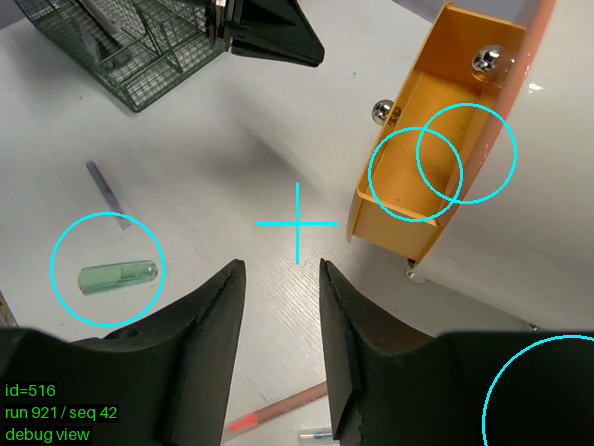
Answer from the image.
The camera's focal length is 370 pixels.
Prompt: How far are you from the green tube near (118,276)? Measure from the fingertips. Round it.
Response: 32 centimetres

